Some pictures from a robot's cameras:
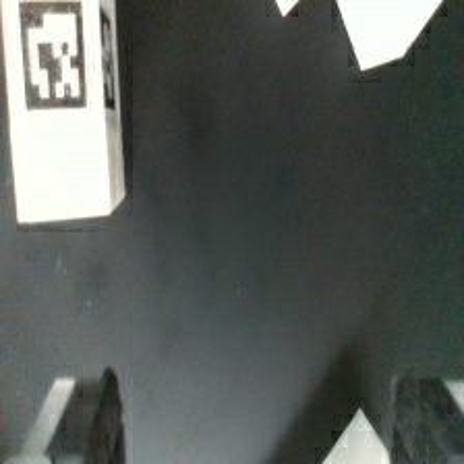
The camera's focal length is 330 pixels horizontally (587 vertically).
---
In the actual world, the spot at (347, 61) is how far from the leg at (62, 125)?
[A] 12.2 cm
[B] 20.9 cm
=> A
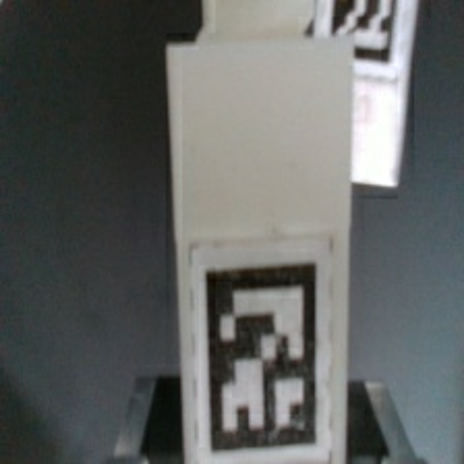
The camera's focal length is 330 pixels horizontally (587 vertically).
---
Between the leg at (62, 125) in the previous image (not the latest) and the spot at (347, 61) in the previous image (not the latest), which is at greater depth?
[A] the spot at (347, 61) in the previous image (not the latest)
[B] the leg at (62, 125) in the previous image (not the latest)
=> A
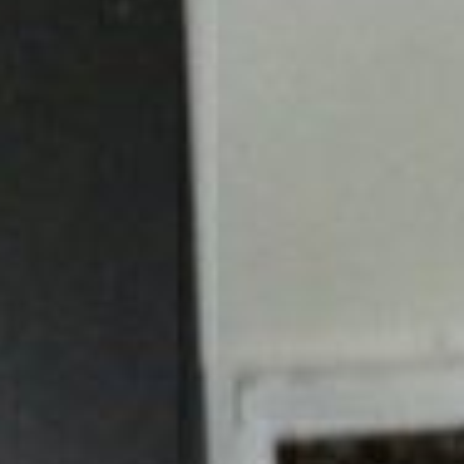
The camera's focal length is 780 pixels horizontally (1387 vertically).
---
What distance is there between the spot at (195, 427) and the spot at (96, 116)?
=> 2.3 cm
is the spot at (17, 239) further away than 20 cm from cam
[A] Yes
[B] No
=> B
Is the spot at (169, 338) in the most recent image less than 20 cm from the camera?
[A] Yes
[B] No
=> A
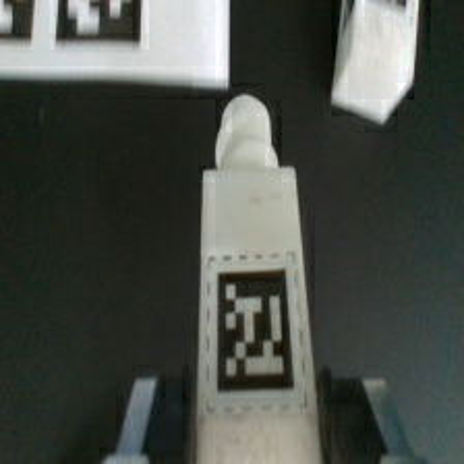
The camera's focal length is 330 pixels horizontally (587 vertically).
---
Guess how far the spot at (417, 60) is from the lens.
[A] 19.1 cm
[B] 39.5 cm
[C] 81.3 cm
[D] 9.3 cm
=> A
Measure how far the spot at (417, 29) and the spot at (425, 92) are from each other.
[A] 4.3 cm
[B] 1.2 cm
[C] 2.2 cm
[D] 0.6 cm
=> C
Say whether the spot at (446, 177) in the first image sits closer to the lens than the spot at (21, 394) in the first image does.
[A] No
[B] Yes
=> A
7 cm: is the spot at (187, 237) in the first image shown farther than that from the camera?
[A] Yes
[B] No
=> A
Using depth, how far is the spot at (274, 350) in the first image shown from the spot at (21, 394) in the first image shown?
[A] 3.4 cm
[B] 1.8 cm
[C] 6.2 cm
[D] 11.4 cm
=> D
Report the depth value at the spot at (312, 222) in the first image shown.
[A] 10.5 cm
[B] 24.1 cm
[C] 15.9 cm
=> C
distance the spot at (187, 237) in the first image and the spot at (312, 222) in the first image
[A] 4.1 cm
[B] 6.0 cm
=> B
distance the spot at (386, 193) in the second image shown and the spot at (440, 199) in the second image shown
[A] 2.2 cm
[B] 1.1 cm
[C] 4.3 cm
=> A
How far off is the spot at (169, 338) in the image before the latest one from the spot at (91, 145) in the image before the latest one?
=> 1.5 cm
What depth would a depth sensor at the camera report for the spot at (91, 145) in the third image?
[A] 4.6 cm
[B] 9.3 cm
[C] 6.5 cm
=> B
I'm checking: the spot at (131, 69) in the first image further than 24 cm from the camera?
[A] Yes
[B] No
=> B
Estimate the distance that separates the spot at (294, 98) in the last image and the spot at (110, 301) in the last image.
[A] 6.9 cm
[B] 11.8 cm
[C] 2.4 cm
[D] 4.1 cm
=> B
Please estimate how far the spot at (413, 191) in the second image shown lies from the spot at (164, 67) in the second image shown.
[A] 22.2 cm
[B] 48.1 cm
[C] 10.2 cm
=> C
